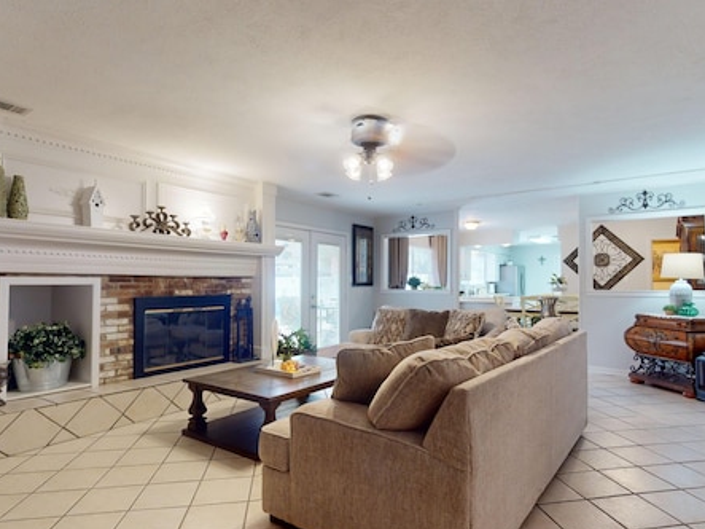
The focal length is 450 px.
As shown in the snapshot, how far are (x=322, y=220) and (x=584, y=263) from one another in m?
3.54

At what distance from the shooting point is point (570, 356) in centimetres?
282

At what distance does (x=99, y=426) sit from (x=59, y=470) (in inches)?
27.0

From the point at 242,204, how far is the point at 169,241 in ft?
3.71

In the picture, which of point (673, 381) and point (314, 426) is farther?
point (673, 381)

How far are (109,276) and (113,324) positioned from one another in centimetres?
42

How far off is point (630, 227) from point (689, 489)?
469 centimetres

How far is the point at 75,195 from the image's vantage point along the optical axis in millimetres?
3738

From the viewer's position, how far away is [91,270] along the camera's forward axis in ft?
12.3

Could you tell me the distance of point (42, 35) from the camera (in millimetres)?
2175

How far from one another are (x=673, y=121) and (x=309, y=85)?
260cm

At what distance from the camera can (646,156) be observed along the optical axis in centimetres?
399

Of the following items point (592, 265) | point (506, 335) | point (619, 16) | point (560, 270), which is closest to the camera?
point (619, 16)

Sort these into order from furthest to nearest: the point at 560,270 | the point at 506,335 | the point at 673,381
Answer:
1. the point at 560,270
2. the point at 673,381
3. the point at 506,335

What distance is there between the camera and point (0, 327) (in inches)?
129

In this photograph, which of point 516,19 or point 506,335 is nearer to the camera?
point 516,19

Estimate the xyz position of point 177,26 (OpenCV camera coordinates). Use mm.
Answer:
(-790, -1076, 2072)

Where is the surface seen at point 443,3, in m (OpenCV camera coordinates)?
(0.38, -1.07, 1.85)

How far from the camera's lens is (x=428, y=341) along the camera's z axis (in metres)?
2.30

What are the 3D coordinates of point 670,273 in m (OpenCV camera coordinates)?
(3.34, 0.09, 4.59)

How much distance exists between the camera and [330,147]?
12.3 ft

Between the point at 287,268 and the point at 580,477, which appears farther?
the point at 287,268

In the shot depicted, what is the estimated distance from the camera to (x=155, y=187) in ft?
14.0
